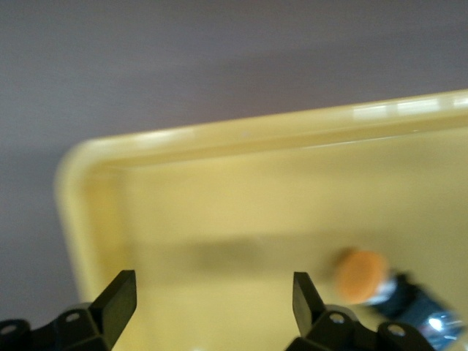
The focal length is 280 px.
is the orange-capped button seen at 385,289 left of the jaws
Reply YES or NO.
NO

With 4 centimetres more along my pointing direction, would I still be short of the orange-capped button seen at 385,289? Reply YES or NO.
NO

